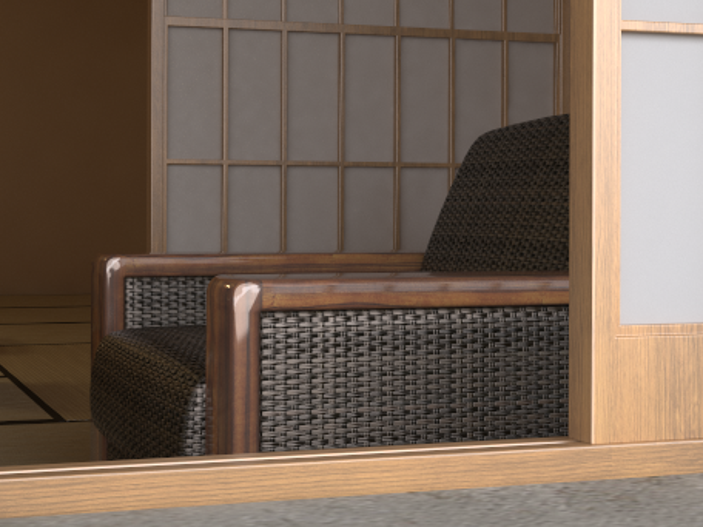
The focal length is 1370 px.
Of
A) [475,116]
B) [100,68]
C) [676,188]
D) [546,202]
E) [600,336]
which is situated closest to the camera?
[600,336]

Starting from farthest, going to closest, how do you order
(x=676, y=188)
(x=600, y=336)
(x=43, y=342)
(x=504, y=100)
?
(x=43, y=342) > (x=676, y=188) > (x=504, y=100) > (x=600, y=336)

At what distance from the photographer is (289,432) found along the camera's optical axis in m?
1.71

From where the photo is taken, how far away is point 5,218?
8507mm

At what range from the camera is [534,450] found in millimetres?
1262

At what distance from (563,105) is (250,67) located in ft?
2.38

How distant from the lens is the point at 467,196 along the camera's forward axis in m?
2.49

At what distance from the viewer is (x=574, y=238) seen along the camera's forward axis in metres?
1.31

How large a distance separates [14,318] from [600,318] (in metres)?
6.00

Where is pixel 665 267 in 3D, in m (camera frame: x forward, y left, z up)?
(3.49, -0.78, -0.01)

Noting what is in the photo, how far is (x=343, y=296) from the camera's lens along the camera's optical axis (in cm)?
173

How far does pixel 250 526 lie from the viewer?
107 centimetres

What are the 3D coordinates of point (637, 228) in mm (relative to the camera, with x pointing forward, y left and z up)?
(3385, -689, 86)

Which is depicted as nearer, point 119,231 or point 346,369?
point 346,369

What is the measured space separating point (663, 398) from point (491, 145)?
124cm

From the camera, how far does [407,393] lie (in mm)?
1772

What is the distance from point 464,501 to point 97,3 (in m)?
7.91

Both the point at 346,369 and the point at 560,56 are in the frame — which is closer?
the point at 346,369

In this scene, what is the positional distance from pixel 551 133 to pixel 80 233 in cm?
670

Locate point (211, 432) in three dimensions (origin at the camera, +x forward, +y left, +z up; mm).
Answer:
(1764, 180, -217)

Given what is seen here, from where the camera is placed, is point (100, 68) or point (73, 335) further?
point (100, 68)

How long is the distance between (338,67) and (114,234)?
6001mm

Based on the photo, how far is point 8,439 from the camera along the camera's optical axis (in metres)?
3.48
